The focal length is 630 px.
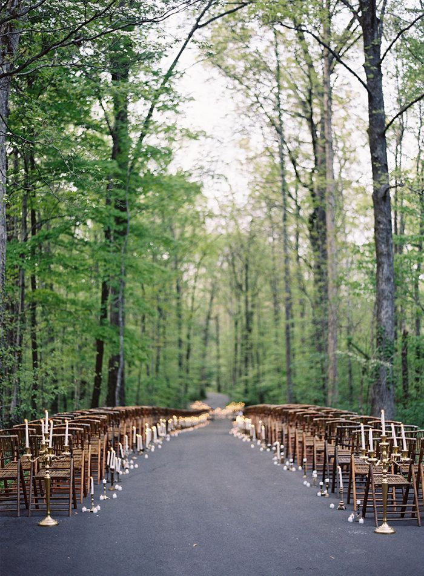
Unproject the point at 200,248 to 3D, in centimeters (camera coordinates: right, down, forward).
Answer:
(-77, -256, 4122)

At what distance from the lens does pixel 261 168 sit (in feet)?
104

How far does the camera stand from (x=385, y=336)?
15.0m

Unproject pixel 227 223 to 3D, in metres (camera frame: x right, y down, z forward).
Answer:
(1.11, -4.63, 45.72)

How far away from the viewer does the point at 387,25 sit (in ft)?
58.5

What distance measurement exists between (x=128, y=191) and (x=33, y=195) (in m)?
4.59

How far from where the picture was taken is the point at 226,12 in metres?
20.5

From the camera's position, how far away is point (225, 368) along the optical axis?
71.6m

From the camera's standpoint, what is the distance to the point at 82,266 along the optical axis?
19141 mm

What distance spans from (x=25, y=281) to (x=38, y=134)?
870 centimetres

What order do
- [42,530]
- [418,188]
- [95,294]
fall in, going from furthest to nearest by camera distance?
[95,294] → [418,188] → [42,530]

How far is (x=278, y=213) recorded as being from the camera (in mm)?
37719

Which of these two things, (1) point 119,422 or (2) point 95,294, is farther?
(2) point 95,294

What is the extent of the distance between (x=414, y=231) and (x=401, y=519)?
19388 millimetres

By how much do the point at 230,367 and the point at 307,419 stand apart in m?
53.2

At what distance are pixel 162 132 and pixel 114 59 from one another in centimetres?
1003

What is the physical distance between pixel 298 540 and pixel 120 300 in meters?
14.5

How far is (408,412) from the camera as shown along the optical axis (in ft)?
54.3

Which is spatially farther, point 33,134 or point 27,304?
point 27,304

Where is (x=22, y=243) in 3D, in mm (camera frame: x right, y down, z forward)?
(-4959, -1174, 16594)

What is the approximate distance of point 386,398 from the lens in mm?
14930

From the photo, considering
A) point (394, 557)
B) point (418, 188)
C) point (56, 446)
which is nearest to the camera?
point (394, 557)
